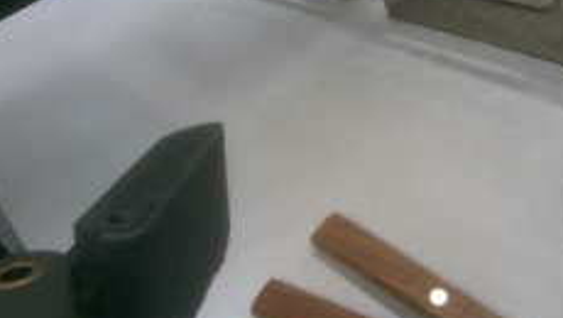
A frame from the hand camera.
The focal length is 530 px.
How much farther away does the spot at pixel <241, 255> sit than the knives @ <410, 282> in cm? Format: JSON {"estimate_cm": 5.0}
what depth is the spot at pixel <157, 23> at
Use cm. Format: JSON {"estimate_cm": 42.2}
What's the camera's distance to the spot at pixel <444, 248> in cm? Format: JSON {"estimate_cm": 20.6}
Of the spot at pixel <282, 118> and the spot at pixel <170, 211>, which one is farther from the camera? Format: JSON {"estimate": "spot at pixel <282, 118>"}
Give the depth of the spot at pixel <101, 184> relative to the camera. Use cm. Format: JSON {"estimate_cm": 30.7}
